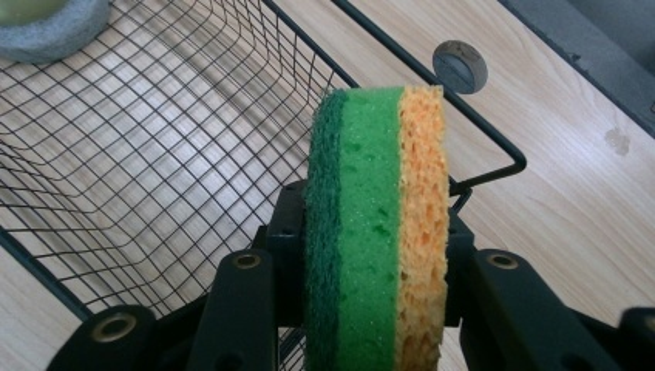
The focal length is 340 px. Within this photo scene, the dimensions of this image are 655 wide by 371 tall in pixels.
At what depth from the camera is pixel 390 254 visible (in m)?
0.062

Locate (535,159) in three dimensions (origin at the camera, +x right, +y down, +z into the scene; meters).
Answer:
(0.165, -0.020, 0.264)

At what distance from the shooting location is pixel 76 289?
0.603ft

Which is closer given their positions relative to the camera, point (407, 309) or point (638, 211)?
point (407, 309)

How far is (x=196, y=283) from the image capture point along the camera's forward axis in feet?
0.640

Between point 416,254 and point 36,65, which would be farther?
point 36,65

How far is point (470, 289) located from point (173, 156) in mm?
190

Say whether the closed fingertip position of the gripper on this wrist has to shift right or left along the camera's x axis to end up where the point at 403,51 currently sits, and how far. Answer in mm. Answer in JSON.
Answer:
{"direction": "right", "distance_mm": 18}

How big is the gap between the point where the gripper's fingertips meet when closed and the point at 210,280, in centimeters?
12.5

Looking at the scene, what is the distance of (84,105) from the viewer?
205 mm

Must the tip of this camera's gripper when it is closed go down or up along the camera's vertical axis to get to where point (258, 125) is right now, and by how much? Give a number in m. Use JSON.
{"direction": "up", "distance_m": 0.046}

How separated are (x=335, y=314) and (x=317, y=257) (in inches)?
0.44

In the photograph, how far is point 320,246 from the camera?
2.59 inches

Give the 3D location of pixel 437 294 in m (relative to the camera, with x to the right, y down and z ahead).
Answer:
(0.020, 0.020, 0.062)

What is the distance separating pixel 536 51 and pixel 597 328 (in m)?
0.301

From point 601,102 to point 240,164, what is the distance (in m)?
0.312

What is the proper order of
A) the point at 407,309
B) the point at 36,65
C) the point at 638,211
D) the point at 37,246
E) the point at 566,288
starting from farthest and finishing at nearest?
the point at 638,211, the point at 566,288, the point at 36,65, the point at 37,246, the point at 407,309

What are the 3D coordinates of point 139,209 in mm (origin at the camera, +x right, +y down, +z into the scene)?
(-111, 14, 197)

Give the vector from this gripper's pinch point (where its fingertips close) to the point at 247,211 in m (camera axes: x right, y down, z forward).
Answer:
(-0.058, 0.010, 0.098)

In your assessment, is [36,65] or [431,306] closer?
[431,306]

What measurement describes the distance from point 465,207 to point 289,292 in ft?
0.648

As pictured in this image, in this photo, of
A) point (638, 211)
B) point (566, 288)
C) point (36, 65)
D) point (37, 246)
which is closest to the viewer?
point (37, 246)

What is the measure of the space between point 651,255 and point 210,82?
1.179 feet

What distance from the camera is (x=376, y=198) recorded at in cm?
6.3

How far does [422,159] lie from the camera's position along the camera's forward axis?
64mm

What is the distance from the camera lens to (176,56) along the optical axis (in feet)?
0.737

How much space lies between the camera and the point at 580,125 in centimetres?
28.1
